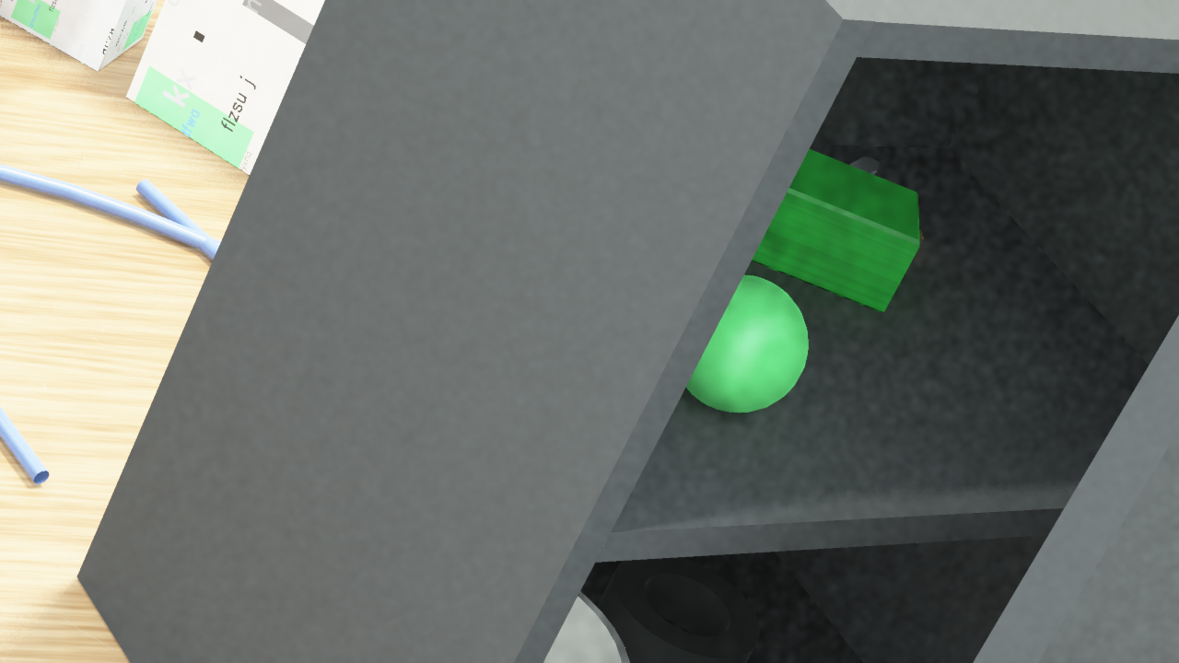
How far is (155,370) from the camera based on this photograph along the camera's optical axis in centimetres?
133.8

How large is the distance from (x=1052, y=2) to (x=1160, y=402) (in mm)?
145

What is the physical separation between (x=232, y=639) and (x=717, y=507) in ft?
0.575

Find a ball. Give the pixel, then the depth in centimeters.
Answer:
[752,350], 108.1 centimeters

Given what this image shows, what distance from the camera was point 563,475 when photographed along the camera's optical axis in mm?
1028

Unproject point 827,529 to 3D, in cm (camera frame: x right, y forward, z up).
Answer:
(6.8, 108.3, -5.6)

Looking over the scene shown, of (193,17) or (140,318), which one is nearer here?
(140,318)

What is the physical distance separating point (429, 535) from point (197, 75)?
434 millimetres

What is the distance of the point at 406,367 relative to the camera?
3.553ft

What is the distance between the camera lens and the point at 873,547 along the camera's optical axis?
1.342m

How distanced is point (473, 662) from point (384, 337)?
9.9 centimetres

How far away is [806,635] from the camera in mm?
1346

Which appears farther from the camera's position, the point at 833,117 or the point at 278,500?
the point at 833,117

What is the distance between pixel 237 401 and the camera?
1.150 meters

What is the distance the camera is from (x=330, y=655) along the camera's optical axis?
111.3 centimetres

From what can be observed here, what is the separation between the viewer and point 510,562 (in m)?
1.046

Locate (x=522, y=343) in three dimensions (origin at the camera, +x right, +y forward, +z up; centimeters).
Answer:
(-1.8, 104.1, -0.3)
